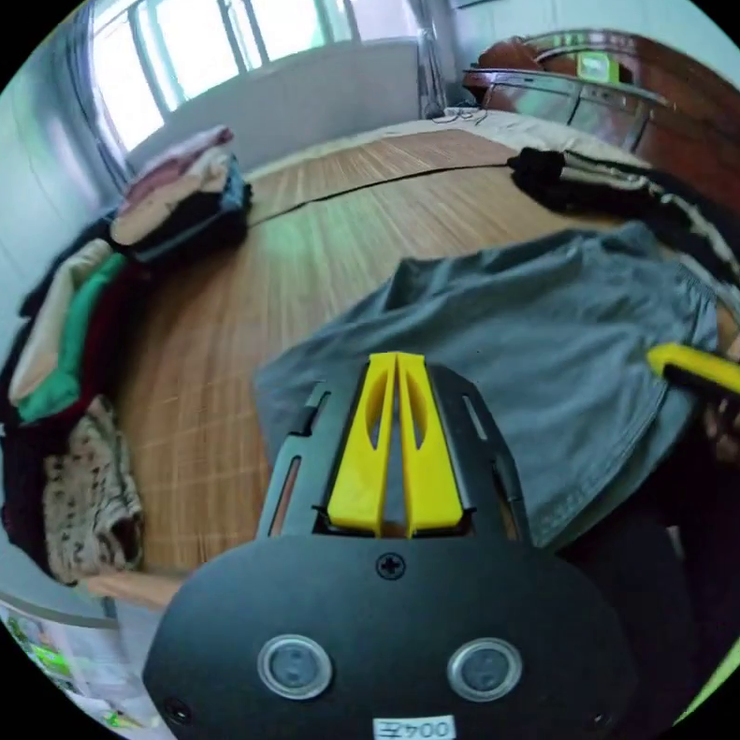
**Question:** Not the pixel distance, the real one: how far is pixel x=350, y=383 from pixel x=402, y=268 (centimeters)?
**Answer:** Close to 24.8 centimeters.

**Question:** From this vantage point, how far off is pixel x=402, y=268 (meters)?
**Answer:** Approximately 0.308 meters.

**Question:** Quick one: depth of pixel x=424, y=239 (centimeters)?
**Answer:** Estimated at 42.1 centimeters.

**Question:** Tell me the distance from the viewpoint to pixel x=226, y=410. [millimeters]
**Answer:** Its depth is about 320 millimeters.

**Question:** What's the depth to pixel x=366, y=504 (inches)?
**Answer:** It's about 2.5 inches away.

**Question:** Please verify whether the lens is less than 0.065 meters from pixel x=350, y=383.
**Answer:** No.

